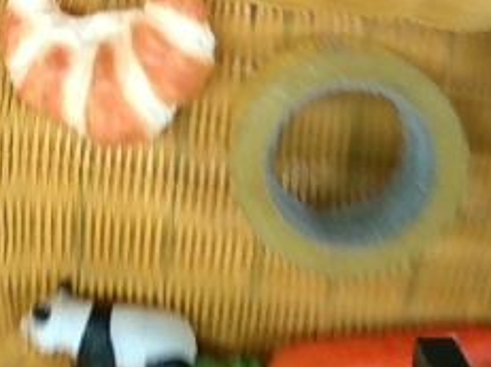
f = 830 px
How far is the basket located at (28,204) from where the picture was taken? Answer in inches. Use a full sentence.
The z-distance from the camera to the basket located at (28,204) is 17.1 in.
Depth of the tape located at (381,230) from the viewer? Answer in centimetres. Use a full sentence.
In this image, the depth of the tape located at (381,230) is roughly 40.5 cm.
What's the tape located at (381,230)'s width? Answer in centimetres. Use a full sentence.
From the image, the width of the tape located at (381,230) is estimated at 11.1 cm.
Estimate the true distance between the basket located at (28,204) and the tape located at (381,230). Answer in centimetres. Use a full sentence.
The Euclidean distance from the basket located at (28,204) to the tape located at (381,230) measures 18.3 cm.
